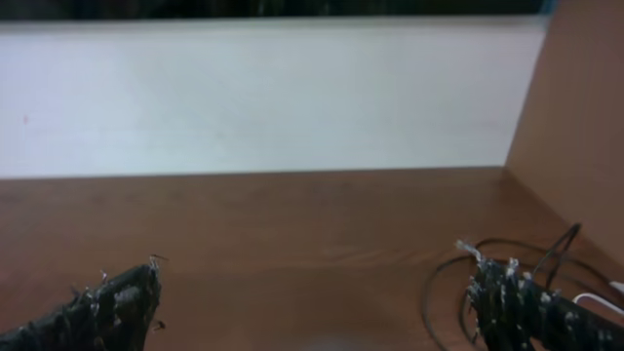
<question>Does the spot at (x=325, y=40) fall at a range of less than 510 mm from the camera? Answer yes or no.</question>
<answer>no</answer>
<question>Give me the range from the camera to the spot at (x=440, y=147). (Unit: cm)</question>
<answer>86.2 cm from the camera.</answer>
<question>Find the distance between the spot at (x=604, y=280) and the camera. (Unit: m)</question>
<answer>Maybe 0.531 m.</answer>
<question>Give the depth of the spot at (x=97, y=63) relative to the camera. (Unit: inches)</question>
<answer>It's about 28.2 in away.</answer>
